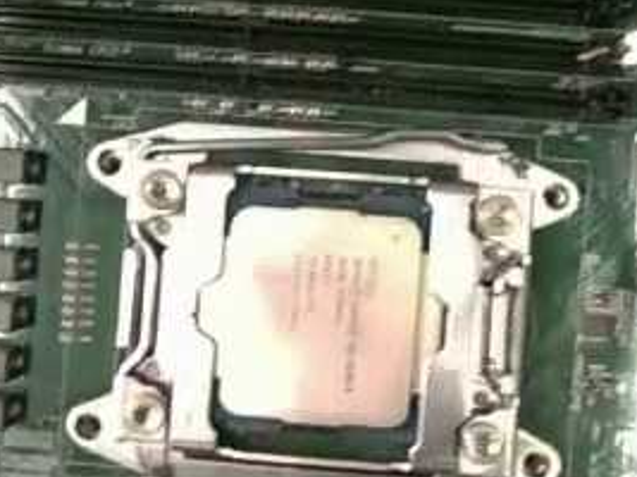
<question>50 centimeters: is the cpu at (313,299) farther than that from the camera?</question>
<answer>no</answer>
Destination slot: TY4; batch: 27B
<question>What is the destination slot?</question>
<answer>Slot TY4</answer>
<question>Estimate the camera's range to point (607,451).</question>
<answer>20.2 centimeters</answer>
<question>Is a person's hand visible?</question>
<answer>No, there is no hand in view.</answer>
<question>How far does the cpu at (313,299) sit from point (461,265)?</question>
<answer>3.1 centimeters</answer>
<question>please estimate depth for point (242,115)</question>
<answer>20.1 centimeters</answer>
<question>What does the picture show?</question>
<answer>It shows a pale metal-topped processor in a silver socket frame on a green circuit board.</answer>
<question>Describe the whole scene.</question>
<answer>A close view of a green circuit board shows a processor seated in a metal-framed socket, with screws at the frame's corners and wire levers along its edges. Dark slots run across the top of the view, and a column of dark square components sits at the left edge. The image is somewhat blurry, so the markings on the processor are hard to read.</answer>
